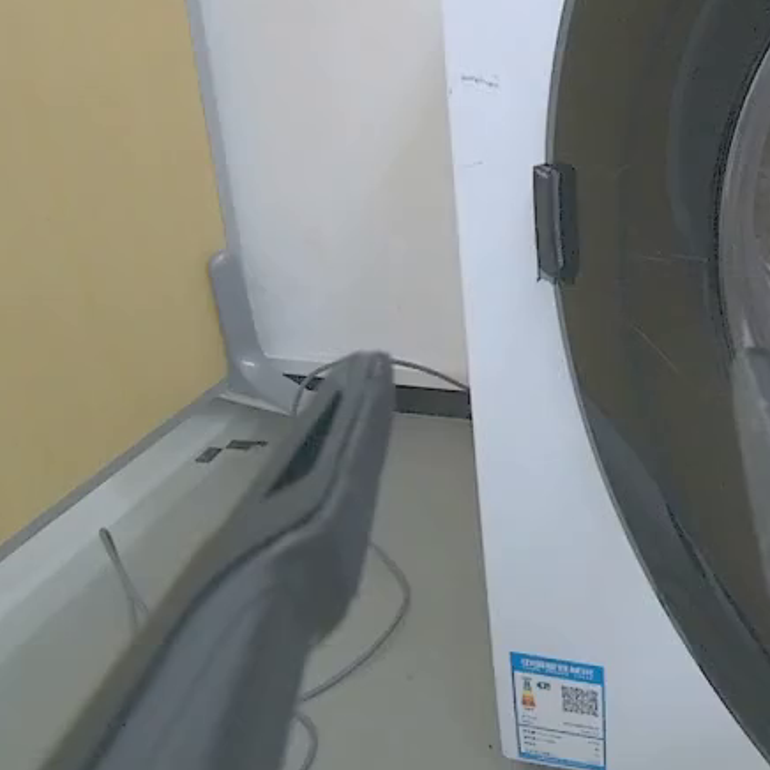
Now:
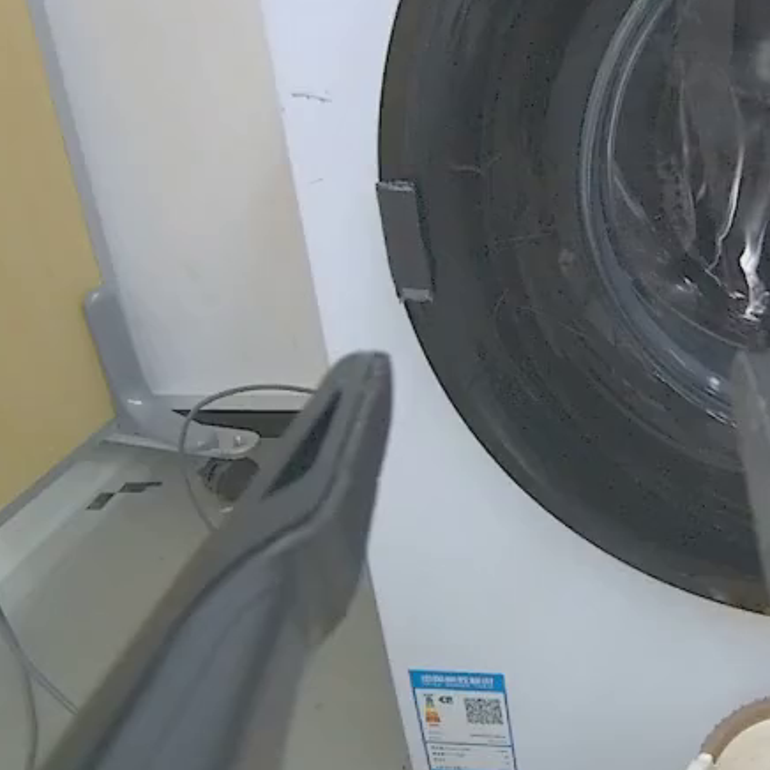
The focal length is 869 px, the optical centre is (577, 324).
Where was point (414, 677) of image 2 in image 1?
[514, 659]
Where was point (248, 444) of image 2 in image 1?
hidden
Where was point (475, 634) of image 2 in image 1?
[576, 626]
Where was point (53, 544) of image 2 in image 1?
[164, 493]
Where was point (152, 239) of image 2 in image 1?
[275, 208]
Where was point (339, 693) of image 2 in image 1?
[427, 665]
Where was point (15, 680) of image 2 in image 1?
[122, 620]
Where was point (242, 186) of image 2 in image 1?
[365, 162]
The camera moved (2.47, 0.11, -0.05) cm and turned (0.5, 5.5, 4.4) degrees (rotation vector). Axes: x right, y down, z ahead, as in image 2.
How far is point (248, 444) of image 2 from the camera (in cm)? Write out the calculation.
Match in image 1: hidden, so can't triangulate
Estimated depth ≈ 109.8 cm
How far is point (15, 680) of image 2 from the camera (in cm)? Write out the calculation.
Match in image 1: (122, 620)
Lens distortion: too large to triangulate
Estimated depth ≈ 83.4 cm
